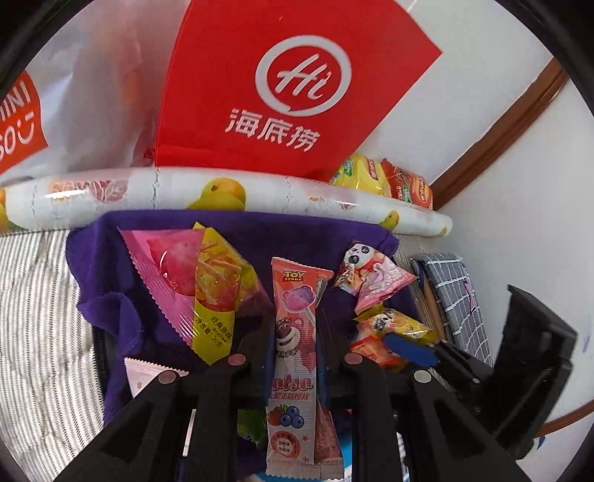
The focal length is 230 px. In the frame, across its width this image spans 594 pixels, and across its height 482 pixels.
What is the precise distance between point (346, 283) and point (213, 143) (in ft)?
0.674

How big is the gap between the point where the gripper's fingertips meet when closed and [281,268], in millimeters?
29

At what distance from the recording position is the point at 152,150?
0.218 meters

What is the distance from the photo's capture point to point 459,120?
0.358 meters

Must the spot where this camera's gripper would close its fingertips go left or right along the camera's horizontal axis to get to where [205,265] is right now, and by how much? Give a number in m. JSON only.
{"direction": "left", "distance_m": 0.053}

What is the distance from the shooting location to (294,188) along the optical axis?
0.723ft

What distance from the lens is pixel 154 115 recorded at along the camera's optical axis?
185 mm

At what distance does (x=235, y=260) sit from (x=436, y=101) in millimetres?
484

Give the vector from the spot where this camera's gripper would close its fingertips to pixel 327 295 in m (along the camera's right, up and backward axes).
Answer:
(0.038, -0.007, -0.116)

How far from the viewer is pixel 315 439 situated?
0.253 ft

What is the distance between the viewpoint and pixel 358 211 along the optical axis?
0.903 feet

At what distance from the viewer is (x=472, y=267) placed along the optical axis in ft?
1.719

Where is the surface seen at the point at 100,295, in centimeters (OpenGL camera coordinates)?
(-13.0, -2.6, -11.1)

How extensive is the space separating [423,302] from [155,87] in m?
0.494

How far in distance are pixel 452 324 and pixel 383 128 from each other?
379 millimetres

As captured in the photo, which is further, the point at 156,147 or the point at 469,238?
the point at 469,238

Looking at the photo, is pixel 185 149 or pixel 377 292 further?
pixel 377 292

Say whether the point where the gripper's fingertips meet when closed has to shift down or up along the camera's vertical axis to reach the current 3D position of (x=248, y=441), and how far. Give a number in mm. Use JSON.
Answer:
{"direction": "down", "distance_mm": 94}

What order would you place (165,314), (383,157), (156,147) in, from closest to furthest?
(165,314), (156,147), (383,157)

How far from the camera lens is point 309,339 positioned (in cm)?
10.3

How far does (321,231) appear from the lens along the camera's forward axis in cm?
25.9

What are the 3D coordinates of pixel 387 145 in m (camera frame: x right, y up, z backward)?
(0.200, 0.237, -0.413)

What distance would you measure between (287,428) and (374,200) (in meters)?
0.285

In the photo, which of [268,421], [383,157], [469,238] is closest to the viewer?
[268,421]

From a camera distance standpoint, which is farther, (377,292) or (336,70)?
(377,292)

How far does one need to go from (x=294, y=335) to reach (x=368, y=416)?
2.32 inches

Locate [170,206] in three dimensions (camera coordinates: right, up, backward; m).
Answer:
(-0.101, 0.042, -0.165)
